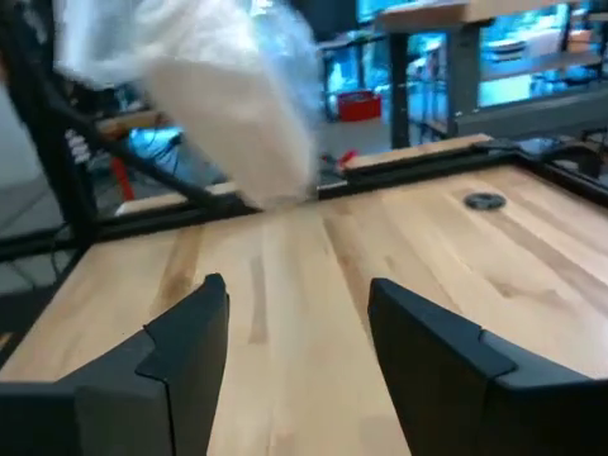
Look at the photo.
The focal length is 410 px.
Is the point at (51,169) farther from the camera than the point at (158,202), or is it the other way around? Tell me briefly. The point at (158,202), by depth.
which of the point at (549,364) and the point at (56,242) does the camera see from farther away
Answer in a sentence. My answer is the point at (56,242).
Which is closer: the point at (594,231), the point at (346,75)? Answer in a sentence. The point at (594,231) is nearer the lens.
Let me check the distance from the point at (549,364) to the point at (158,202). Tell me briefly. Roughly 80.2 centimeters in a straight line.
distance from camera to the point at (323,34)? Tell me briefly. Around 455.5 centimeters.
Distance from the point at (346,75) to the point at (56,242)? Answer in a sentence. They're about 448.8 centimeters apart.
